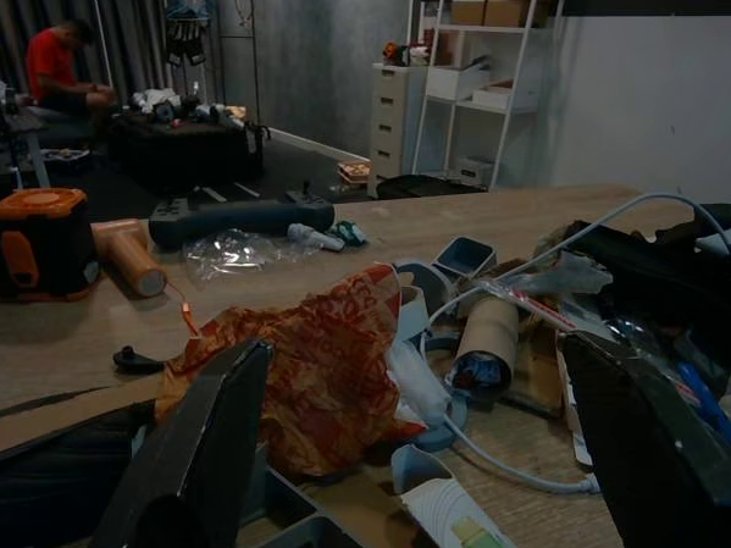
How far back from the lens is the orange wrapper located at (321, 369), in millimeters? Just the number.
282

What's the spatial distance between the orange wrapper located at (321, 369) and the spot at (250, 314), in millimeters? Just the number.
76

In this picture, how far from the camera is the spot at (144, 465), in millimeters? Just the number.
67

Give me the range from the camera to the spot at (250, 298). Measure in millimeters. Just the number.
454

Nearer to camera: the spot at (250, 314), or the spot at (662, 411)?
spot at (662, 411)

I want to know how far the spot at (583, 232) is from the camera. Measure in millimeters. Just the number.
386

